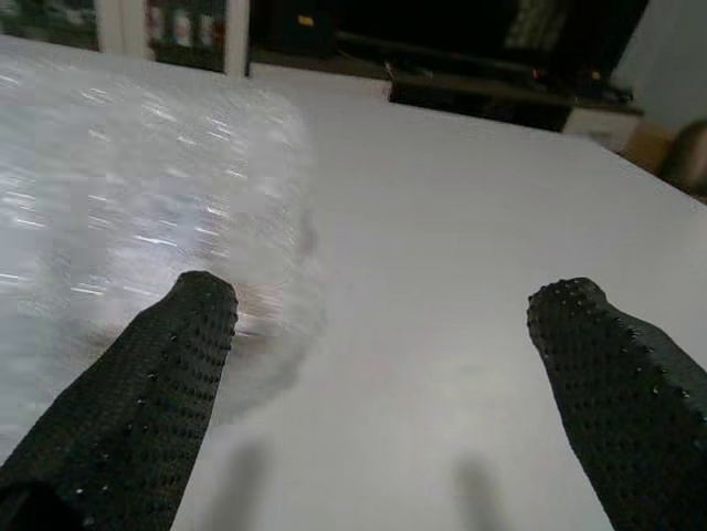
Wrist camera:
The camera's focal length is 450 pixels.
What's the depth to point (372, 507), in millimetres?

About 157 millimetres.

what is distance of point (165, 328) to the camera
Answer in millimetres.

That's 74 millimetres.

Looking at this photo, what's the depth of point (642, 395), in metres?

Depth: 0.068 metres.

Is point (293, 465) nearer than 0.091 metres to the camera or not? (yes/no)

no

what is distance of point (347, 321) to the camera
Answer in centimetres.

About 23.4 centimetres from the camera.

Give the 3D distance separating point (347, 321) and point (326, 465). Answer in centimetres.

I'd say 8.1 centimetres.

